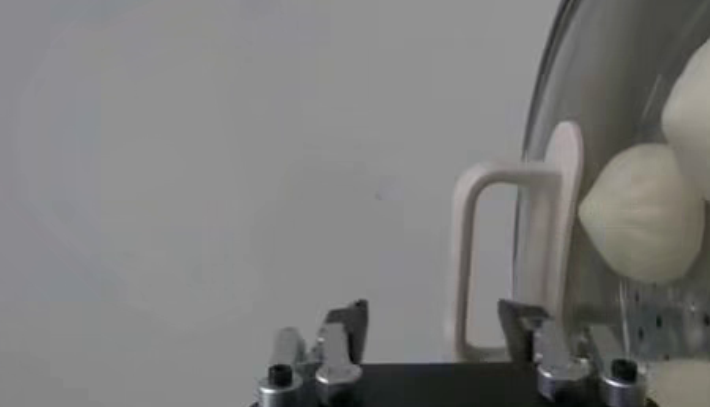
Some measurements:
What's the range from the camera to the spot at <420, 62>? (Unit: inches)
That's 20.8 in.

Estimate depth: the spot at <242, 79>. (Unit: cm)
Roughly 54.0 cm.

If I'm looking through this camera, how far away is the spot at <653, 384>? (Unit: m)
About 0.226 m.

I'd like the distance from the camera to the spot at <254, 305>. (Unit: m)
Approximately 0.583 m.

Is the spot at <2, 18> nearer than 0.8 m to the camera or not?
Yep.

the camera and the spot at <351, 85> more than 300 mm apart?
Yep.

